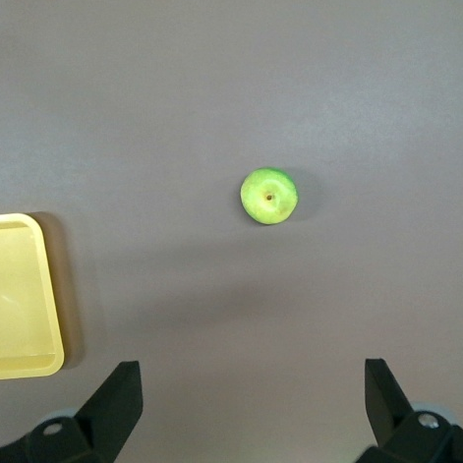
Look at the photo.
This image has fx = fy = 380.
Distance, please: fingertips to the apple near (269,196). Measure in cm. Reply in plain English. Straight-line range from the fingertips to the apple near (269,196): 38 cm.
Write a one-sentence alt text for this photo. A green apple sits on a plain grey surface, with part of a yellow tray at the left and two black gripper fingers at the bottom.
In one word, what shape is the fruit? Round
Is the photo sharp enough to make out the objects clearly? Yes, it's reasonably sharp
